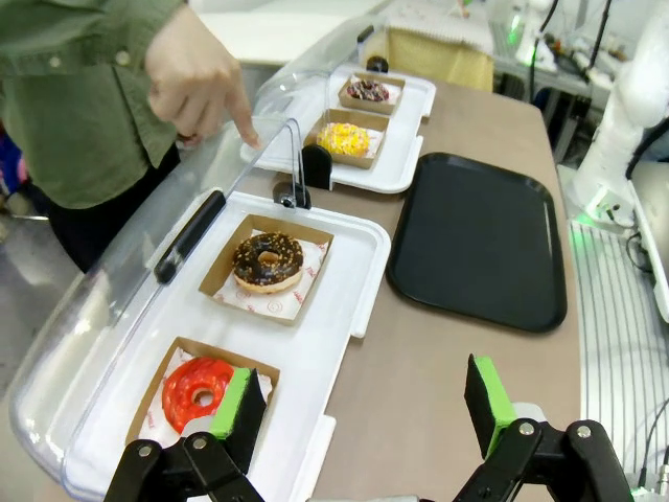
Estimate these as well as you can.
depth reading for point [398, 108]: 80 cm
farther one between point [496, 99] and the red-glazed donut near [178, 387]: point [496, 99]
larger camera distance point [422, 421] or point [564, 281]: point [564, 281]
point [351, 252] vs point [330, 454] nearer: point [330, 454]
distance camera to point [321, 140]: 66 cm
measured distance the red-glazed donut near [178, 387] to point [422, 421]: 27 cm
